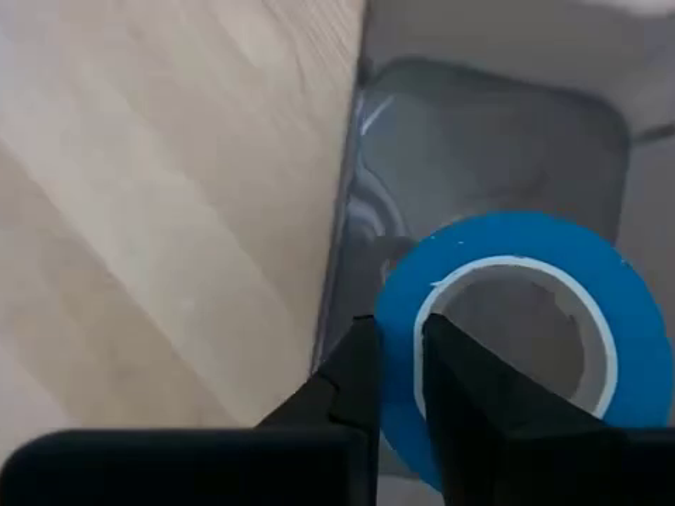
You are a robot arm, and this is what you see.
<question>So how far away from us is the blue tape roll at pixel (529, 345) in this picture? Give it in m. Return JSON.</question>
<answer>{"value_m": 0.195}</answer>
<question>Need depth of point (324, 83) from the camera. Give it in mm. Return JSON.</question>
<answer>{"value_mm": 186}</answer>
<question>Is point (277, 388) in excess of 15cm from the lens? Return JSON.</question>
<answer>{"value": true}</answer>
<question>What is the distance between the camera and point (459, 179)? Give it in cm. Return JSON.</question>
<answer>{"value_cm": 19.1}</answer>
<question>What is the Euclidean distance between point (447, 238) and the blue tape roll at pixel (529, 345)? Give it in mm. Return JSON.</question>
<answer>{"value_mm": 117}</answer>
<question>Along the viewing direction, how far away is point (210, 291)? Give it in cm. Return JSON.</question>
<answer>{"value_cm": 18.5}</answer>
